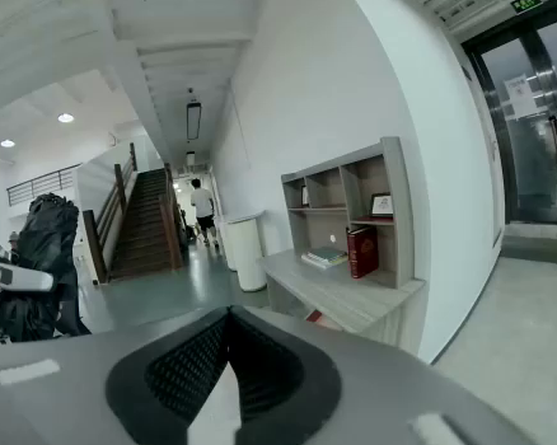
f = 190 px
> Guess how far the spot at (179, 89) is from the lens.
Roughly 202 cm
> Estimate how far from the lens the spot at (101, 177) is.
Roughly 292 cm
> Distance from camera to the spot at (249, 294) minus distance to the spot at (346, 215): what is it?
Roughly 68 cm
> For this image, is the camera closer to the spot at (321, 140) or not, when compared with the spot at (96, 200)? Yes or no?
Yes
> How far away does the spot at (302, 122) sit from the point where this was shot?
Roughly 128 cm
